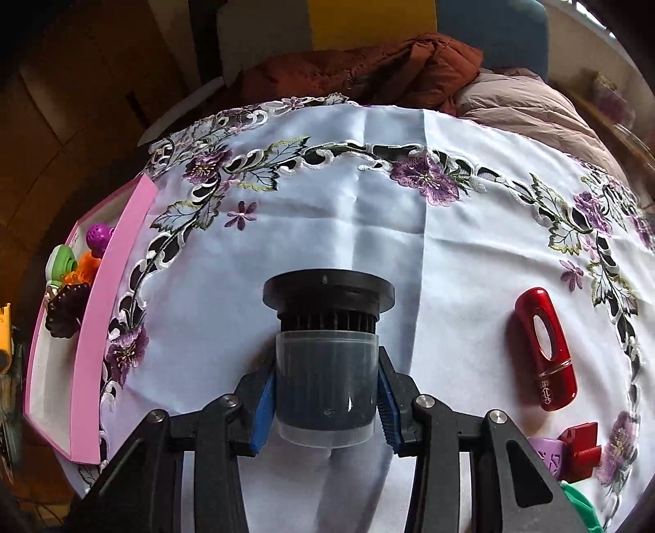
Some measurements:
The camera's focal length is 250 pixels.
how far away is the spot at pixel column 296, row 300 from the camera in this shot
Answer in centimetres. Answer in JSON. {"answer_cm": 9.1}
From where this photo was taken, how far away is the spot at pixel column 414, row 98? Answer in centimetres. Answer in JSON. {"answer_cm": 35.3}
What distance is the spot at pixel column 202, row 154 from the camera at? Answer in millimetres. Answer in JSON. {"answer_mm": 253}
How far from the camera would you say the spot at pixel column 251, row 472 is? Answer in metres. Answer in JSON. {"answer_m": 0.101}
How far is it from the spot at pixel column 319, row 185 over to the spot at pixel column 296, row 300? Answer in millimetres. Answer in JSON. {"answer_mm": 125}
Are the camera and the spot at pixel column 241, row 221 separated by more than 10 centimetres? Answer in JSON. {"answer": true}
